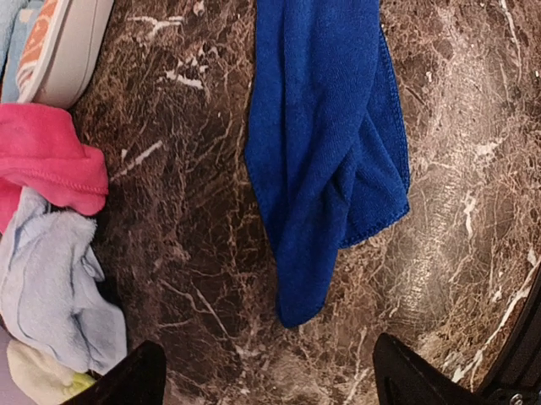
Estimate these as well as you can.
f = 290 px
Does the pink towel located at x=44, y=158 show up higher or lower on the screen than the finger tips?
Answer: higher
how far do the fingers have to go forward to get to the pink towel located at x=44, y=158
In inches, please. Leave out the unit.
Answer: 4.6
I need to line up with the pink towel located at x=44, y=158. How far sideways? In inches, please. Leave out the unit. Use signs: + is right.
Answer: -6.9
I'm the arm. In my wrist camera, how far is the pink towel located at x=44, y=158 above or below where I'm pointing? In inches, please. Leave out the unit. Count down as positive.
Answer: -1.8
